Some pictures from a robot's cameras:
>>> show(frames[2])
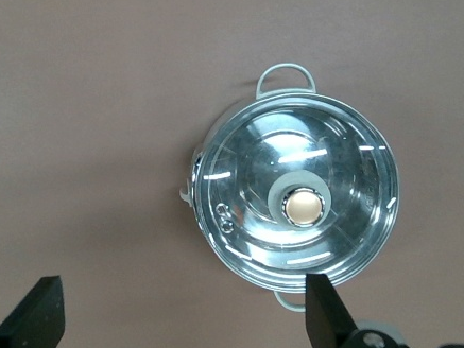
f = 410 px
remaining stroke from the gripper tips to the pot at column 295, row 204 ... 26.6cm
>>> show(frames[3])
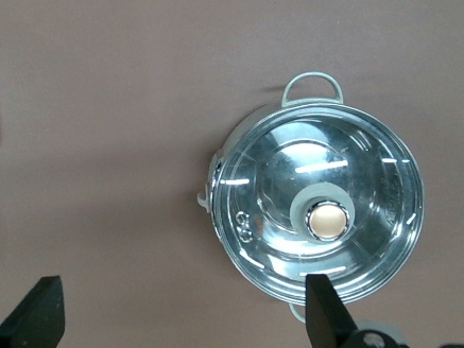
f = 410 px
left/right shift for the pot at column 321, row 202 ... 12.7cm right
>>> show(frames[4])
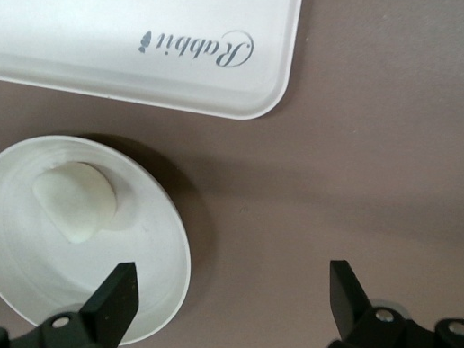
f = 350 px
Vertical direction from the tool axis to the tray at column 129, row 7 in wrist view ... up
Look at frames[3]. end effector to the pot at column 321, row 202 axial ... 25.8cm
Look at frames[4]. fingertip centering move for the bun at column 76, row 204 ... 12.6cm left, 0.1cm up
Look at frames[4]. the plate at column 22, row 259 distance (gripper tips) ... 27.0cm
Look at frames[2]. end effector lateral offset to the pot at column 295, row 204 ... 10.2cm right
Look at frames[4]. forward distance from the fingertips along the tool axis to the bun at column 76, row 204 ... 10.3cm
